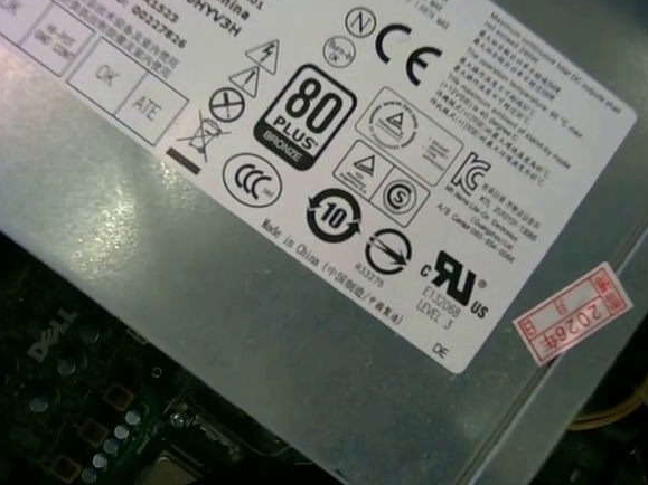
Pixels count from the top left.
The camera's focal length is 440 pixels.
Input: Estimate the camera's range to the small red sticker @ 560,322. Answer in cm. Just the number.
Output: 5.8
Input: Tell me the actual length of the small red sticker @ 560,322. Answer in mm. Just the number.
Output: 15
